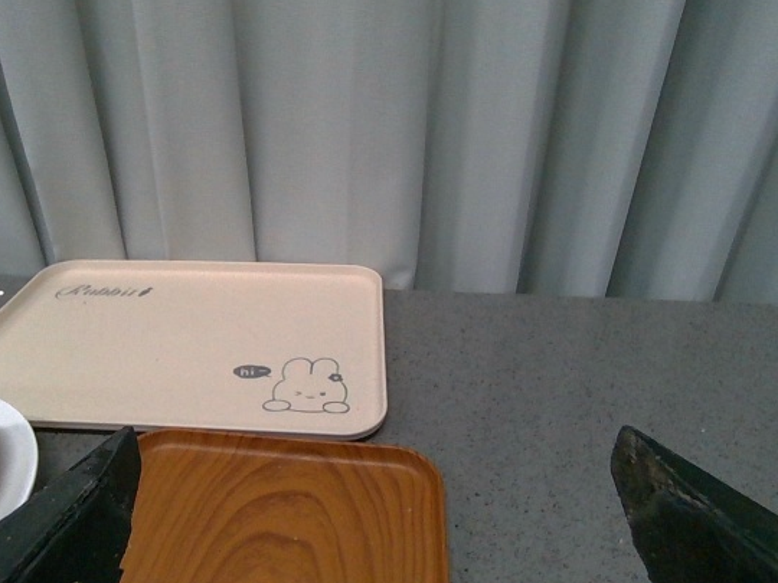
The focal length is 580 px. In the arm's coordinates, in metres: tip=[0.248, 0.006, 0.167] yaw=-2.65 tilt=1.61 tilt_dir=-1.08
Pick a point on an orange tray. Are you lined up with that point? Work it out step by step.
Orange tray: pixel (290, 537)
Going straight down, the gripper lands: below the image
Error right in the image ≈ -0.031 m
Error up in the image ≈ 0.166 m
Image right, in the arm's axes = (cos(yaw), sin(yaw)) = (cos(-2.65), sin(-2.65)) = (-0.882, -0.472)
Image up, in the arm's axes = (-sin(yaw), cos(yaw)) = (0.472, -0.882)
Move = error right · image right + error up · image up = -0.031 · (-0.882, -0.472) + 0.166 · (0.472, -0.882) = (0.106, -0.132) m
Goal = tip + move = (0.248, 0.006) + (0.106, -0.132) = (0.354, -0.126) m
Length of the move = √(0.106² + (-0.132)²) = 0.169 m
Lined up (within 0.02 m)? 0.169 ≥ 0.02, so no
